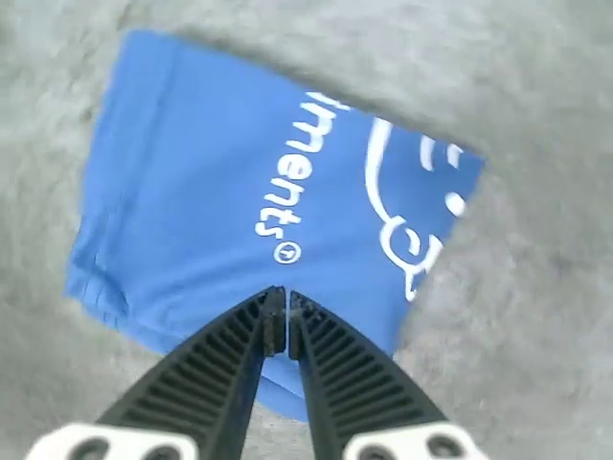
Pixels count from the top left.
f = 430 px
Is point (318, 87) in excess of 290 mm from the lens? Return a boolean. -> False
depth check: point (248, 28) vs point (286, 432), which is farther -> Point (286, 432)
Camera-to-blue shirt located at (239, 192) range? -> Roughly 216 mm
Find the depth of point (83, 73). -> Roughly 210 mm
